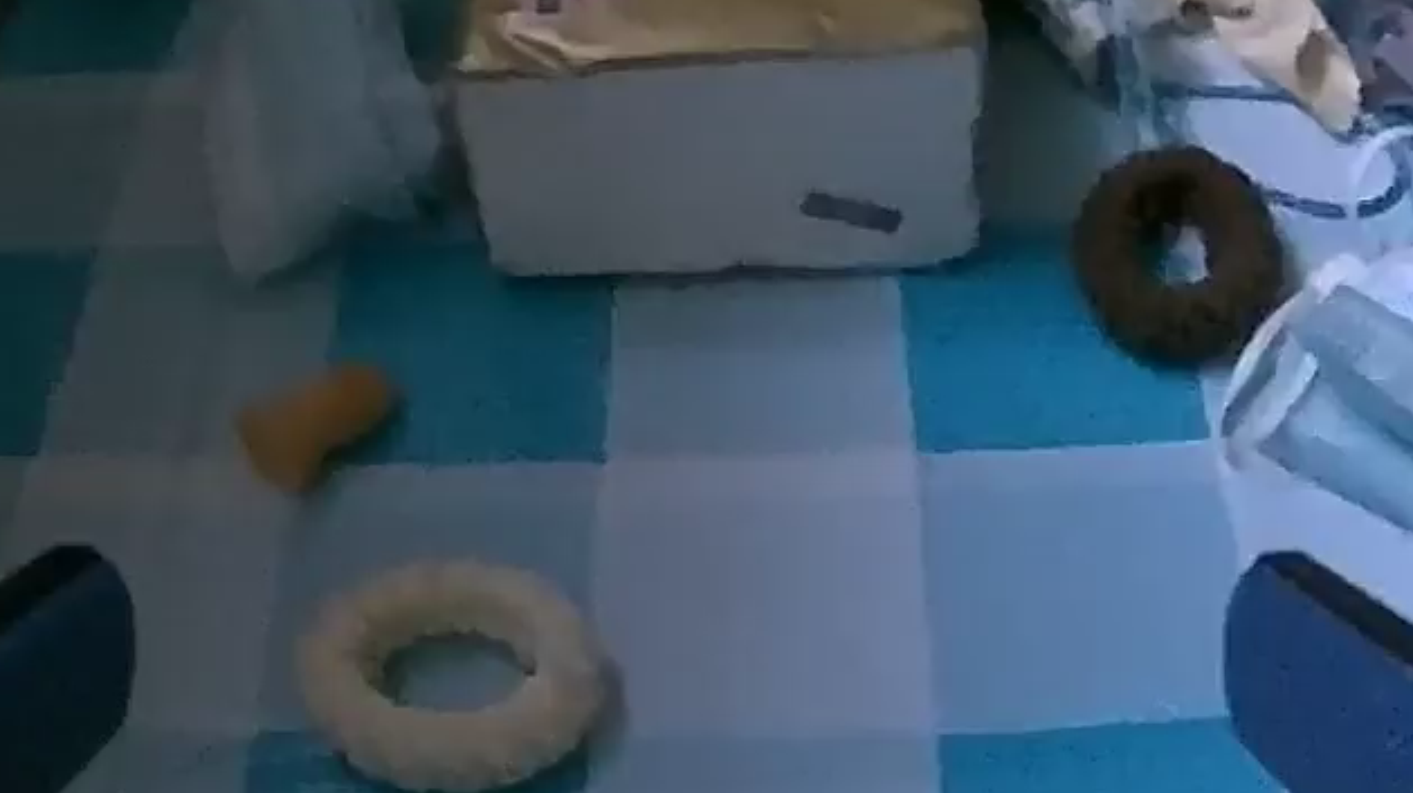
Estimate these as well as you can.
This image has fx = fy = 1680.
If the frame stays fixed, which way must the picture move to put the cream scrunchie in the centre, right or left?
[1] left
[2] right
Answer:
[2] right
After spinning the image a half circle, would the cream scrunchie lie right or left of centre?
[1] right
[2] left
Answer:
[1] right
